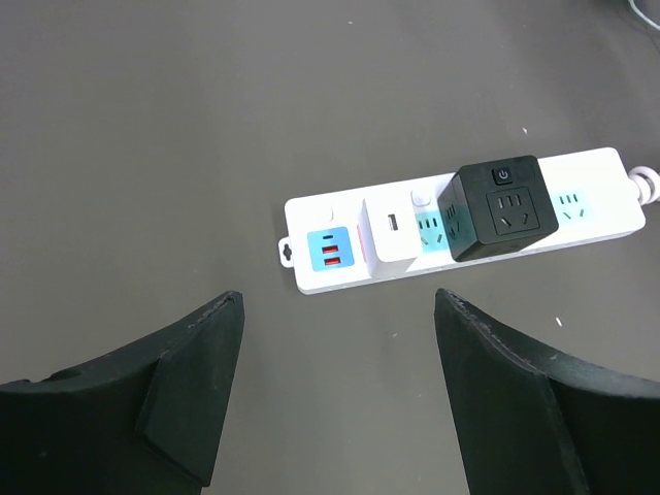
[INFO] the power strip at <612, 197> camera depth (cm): 34.4
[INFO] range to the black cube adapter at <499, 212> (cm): 27.5
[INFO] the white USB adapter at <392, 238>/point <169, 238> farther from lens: point <169, 238>
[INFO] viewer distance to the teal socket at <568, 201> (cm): 34.2
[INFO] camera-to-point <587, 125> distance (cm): 39.8
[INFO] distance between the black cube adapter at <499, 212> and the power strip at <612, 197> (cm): 14.5
